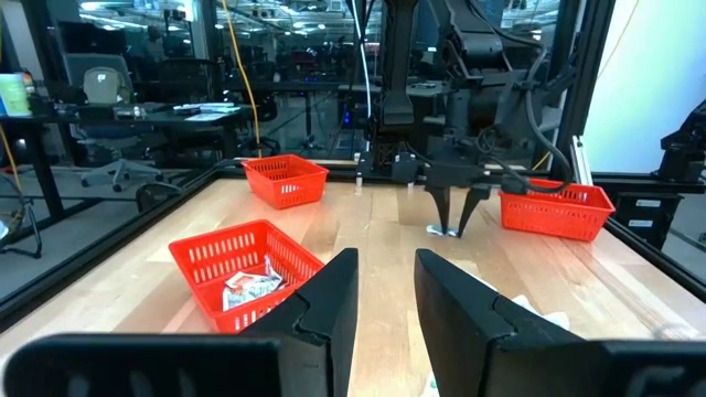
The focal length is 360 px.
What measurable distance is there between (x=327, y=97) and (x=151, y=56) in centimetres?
177.5

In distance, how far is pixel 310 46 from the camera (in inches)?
128.26

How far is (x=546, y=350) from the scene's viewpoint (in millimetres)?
45

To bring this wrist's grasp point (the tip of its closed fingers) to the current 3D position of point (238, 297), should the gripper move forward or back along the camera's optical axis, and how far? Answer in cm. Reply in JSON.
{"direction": "forward", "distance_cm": 25.5}

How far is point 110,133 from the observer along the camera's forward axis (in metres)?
2.428

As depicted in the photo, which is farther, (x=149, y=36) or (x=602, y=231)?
(x=149, y=36)

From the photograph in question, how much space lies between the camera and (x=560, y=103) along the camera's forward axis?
2.350 ft

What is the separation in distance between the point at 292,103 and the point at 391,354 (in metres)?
3.292

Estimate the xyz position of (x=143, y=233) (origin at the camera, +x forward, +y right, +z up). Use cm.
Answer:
(53.0, -31.7, -4.6)

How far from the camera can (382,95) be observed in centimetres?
69.7

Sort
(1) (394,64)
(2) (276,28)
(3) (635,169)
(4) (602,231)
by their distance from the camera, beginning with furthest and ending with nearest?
(2) (276,28)
(3) (635,169)
(1) (394,64)
(4) (602,231)

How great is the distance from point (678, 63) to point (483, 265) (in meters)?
0.629

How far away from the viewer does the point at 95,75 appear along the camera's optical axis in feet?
9.453

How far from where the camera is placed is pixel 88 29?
3372 millimetres

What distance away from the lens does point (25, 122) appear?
200.4cm

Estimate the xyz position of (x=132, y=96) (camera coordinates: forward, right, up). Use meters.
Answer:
(3.183, -2.007, 0.952)

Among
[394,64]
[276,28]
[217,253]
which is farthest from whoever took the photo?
[276,28]

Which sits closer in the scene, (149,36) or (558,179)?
(558,179)

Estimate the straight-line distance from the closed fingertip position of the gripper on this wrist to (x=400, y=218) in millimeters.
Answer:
491

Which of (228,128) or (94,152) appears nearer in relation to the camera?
(228,128)

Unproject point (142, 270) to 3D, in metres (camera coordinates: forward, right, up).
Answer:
(0.438, -0.263, -0.085)

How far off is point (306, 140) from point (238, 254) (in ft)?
10.179

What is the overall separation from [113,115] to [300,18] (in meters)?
1.916

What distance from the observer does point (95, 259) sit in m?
0.447

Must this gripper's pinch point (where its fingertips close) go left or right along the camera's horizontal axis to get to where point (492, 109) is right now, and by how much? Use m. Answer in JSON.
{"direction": "right", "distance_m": 0.155}

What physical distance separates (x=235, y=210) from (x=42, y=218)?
267.8 centimetres

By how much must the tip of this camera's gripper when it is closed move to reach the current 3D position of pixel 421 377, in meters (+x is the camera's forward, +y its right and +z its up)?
(0.186, 0.045, -0.127)
